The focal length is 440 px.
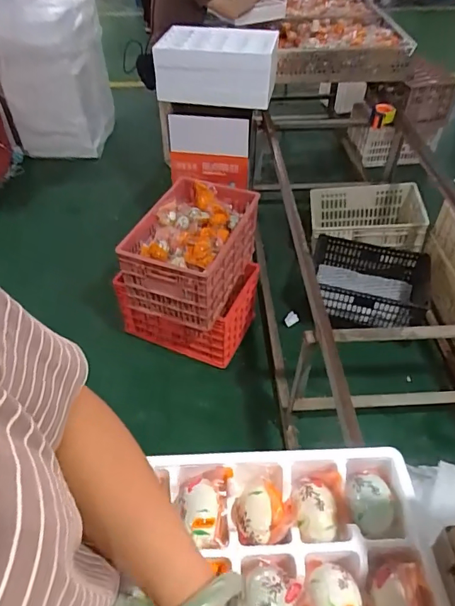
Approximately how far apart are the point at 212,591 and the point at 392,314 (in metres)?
1.535

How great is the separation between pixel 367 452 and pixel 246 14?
2.162m

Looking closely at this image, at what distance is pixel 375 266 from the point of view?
192.3 cm

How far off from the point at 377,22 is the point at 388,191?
978 mm

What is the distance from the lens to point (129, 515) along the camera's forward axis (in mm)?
315

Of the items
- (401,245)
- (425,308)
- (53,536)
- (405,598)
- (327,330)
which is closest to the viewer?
(53,536)

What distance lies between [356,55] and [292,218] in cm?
102.1

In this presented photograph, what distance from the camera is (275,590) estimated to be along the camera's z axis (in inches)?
14.78

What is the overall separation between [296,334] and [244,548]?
57.41 inches

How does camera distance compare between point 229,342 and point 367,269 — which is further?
point 367,269

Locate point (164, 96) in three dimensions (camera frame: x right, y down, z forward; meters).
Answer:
(-0.264, -0.860, 1.846)

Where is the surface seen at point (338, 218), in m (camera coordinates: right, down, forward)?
(0.543, -0.413, 2.177)

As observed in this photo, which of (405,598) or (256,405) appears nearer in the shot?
(405,598)

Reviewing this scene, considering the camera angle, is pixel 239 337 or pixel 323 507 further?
pixel 239 337

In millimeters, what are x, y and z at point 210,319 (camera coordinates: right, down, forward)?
(-54, 50, 1384)

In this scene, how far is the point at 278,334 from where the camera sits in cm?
186.4

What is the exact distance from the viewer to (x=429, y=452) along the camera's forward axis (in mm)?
1615

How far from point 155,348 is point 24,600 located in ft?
5.420

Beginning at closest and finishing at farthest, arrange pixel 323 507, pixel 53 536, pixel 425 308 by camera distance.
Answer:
pixel 53 536, pixel 323 507, pixel 425 308

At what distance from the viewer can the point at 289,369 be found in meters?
1.638

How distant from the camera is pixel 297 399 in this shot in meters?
1.357

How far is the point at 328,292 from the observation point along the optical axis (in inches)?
66.65

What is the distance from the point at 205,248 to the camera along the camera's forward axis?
1427 mm
